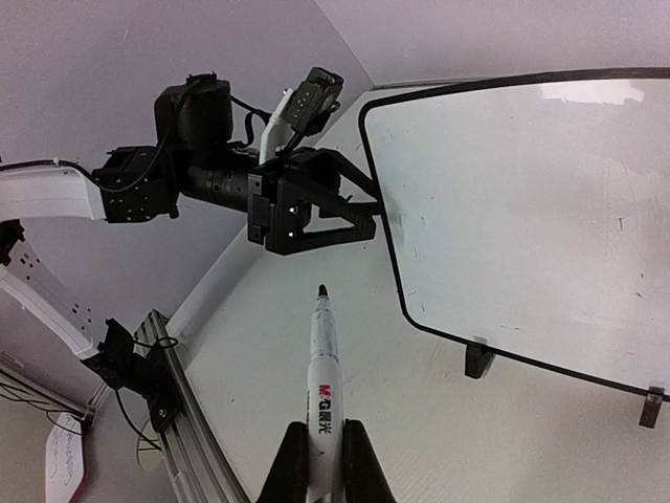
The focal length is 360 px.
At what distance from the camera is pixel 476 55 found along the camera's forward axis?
21.85 inches

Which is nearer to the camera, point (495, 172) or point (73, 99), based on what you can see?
point (495, 172)

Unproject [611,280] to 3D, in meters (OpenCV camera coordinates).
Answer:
(0.172, 0.017, 0.171)

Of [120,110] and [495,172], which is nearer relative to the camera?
[495,172]

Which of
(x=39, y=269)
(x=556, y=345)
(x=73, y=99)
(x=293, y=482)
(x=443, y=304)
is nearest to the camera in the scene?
(x=293, y=482)

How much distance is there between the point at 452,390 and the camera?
11.63 inches

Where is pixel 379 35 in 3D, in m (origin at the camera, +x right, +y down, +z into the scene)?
(0.114, -0.473, 0.682)

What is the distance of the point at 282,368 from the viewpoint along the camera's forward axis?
43.9cm

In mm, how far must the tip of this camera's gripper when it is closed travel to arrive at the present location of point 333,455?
15

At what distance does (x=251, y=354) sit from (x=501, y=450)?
0.35 meters

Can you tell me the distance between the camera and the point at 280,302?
0.52 metres

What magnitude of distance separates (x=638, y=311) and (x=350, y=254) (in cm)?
36.8

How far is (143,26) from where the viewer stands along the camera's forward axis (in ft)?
1.77

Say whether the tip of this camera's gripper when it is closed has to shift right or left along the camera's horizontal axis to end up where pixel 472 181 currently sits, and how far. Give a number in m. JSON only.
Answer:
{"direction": "right", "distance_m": 0.090}

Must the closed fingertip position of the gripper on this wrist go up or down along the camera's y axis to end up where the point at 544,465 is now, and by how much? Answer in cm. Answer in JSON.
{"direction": "down", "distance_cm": 11.1}

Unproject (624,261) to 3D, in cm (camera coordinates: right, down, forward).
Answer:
(17.3, 0.5, 16.1)

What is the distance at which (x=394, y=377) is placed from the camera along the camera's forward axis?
0.34m

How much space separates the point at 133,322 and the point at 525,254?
75.2 cm

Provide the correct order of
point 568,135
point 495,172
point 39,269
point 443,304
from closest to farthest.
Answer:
point 568,135 → point 495,172 → point 443,304 → point 39,269

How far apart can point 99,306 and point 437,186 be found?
0.71m

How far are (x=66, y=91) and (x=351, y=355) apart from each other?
0.66 meters

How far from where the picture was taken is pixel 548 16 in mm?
386

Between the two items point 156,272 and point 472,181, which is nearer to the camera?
point 472,181

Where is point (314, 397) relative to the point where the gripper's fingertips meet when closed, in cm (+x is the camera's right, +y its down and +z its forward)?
(-0.6, -1.1, 0.0)

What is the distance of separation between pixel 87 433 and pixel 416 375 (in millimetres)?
773

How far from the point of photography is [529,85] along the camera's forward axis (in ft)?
0.53

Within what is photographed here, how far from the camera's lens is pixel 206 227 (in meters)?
0.74
